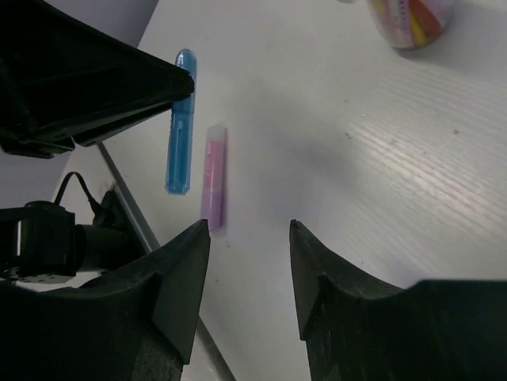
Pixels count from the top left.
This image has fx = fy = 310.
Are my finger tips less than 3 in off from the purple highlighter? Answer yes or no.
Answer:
no
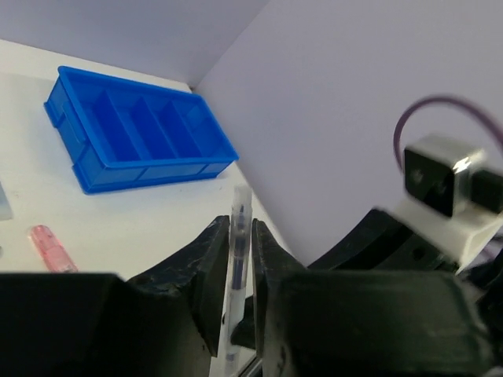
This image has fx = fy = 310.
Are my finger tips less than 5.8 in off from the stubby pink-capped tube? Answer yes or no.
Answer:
no
